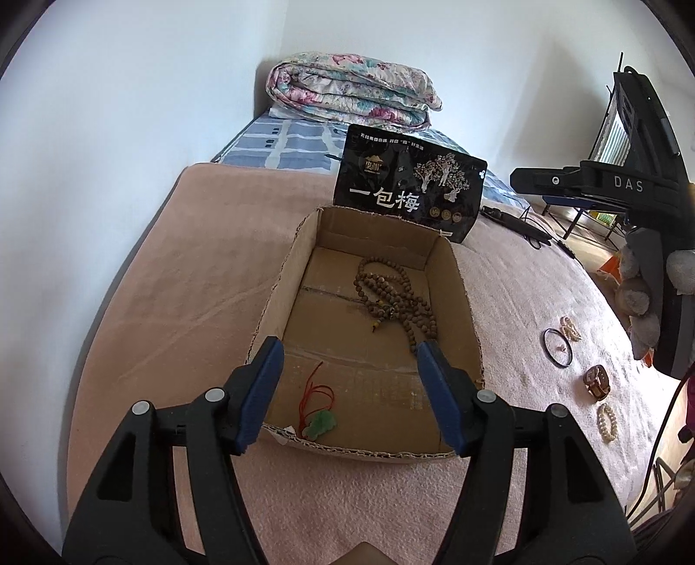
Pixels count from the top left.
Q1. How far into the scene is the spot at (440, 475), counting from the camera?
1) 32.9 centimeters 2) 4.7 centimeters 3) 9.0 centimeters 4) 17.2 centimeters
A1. 4

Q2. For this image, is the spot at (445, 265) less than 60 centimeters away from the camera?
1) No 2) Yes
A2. 2

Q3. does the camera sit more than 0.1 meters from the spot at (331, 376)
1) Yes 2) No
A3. 1

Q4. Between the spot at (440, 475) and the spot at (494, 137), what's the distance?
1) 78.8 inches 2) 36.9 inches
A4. 1

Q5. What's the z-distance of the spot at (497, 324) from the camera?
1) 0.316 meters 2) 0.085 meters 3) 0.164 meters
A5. 1

